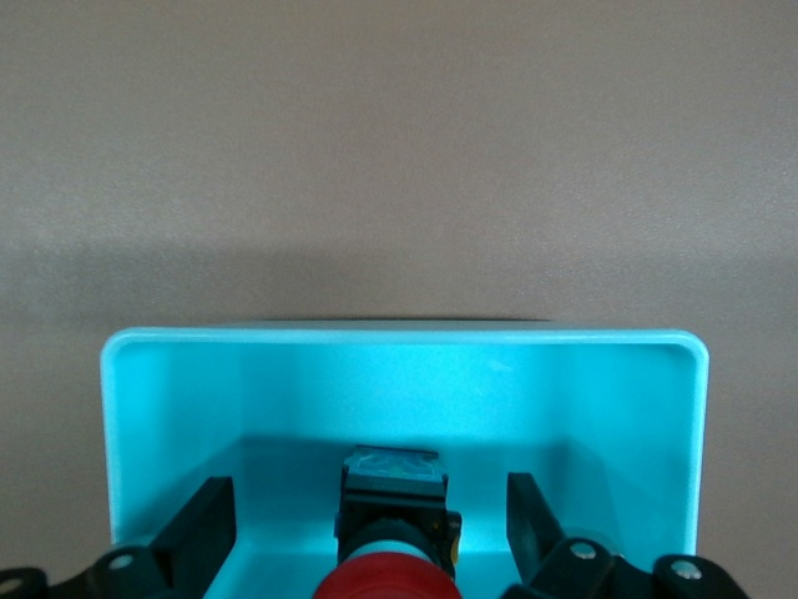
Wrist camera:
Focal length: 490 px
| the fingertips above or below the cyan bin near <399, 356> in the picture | Below. |
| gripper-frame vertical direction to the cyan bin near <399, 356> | Up. |
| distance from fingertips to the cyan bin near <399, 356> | 2.0 inches. |
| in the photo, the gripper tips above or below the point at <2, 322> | Below. |
